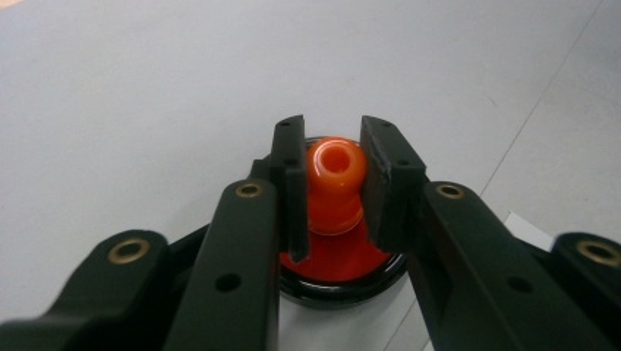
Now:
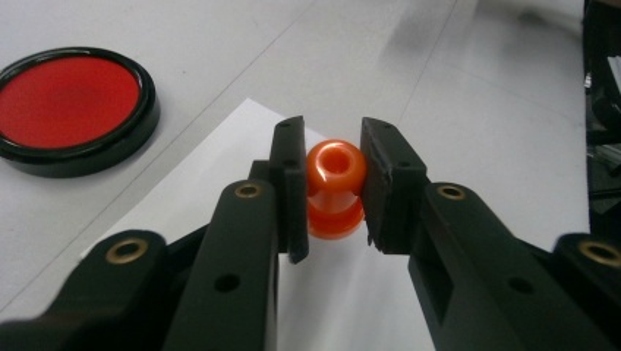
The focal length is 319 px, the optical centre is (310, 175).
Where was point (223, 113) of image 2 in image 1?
hidden
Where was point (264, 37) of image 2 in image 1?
[509, 118]
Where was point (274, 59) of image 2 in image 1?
[531, 151]
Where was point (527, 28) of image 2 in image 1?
out of view
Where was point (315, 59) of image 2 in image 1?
[583, 154]
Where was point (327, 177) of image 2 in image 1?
moved
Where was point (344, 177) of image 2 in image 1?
moved
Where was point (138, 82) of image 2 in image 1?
hidden
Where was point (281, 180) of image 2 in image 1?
on the gripper
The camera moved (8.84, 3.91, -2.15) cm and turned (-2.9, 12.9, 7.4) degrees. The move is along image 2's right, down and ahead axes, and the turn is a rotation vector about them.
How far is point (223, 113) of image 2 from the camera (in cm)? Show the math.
Match in image 1: hidden, so can't triangulate
Depth by eye ≈ 16.4 cm
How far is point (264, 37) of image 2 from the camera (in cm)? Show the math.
Match in image 1: (509, 118)
Lens distortion: small
Corrected for the turn = (509, 118) rotated by (2.9, -12.9, -7.4) degrees = (413, 89)
Disparity in x = 413 − 264 = 149 px
Pixels from centre = 413 − 310 = 103 px
Depth = (focal length × move right − pixels from centre × move ahead) ÷ disparity = (319 × 8.84 − 103 × (-2.15)) ÷ 149 = (2819.96 − (-221.45)) ÷ 149 = 3041.41 ÷ 149 = 20.4 cm
